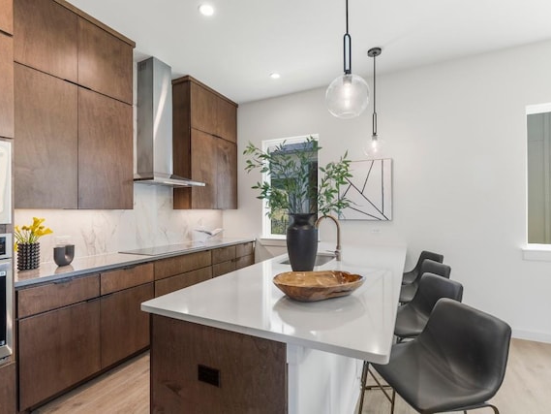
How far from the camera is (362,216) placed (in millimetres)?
3732

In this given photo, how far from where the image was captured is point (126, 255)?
2788mm

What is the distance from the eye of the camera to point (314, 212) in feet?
6.17

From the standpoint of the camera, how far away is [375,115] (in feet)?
11.2

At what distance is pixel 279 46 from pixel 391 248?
2.44 meters

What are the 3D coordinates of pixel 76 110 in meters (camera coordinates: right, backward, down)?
(-1.62, -2.36, -0.78)

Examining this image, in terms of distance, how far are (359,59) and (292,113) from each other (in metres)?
1.20

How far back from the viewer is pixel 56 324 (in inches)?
76.2

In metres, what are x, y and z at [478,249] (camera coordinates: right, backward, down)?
(2.16, -3.23, 0.45)

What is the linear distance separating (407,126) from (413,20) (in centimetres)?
121

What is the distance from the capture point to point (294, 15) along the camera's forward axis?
2485 mm

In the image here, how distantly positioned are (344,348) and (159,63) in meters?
3.38

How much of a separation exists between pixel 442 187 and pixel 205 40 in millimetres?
2937

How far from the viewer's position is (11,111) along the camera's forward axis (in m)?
1.55

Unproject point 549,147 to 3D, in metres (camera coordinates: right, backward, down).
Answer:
(2.83, -3.16, -0.61)

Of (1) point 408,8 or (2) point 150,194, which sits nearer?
(1) point 408,8

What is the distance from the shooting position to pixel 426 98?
3476 millimetres

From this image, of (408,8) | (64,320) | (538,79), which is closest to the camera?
(64,320)

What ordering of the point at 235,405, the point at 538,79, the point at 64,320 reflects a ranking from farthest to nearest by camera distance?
the point at 538,79, the point at 64,320, the point at 235,405

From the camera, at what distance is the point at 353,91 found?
185 centimetres

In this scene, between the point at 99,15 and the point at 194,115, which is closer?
the point at 99,15

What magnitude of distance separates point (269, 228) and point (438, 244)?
2.22 m

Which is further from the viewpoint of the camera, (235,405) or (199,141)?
(199,141)
